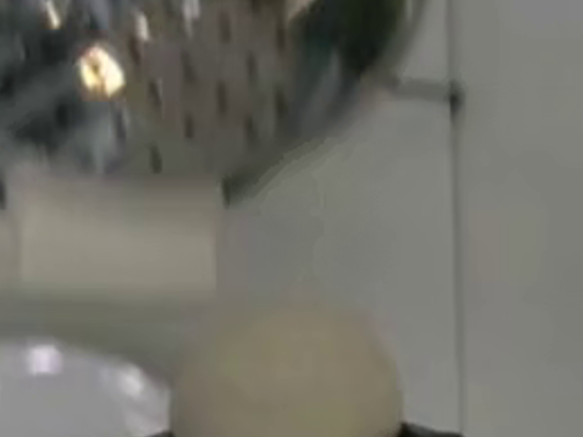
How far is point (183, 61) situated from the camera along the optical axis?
1.206 ft

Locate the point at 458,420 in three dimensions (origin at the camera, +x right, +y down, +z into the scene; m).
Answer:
(0.128, 0.156, 0.573)

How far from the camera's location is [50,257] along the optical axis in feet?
0.90

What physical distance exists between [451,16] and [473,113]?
3.47 inches

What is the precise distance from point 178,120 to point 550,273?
300 mm

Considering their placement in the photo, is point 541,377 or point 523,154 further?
point 523,154

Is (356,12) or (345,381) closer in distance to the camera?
(345,381)

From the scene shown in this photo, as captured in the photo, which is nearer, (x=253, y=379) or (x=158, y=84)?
(x=253, y=379)

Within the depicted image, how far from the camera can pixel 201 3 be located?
37.8 centimetres

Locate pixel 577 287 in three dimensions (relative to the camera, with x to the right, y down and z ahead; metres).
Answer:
(0.191, 0.047, 0.505)

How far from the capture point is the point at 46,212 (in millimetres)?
275

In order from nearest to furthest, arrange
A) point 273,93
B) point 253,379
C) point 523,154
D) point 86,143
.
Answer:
1. point 253,379
2. point 86,143
3. point 273,93
4. point 523,154

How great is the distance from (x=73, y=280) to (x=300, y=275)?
0.27m

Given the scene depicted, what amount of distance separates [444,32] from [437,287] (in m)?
0.21

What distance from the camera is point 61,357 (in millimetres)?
434

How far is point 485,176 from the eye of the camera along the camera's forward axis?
603 millimetres

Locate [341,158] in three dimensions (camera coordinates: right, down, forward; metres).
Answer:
(0.036, -0.044, 0.571)

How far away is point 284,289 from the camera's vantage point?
0.53 m

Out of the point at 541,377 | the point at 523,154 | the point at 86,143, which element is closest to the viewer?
the point at 86,143

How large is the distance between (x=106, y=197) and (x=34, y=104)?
2.87 inches

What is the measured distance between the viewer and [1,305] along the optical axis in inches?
17.46

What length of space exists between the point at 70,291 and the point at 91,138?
0.09 m

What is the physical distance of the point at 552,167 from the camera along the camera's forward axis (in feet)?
1.78
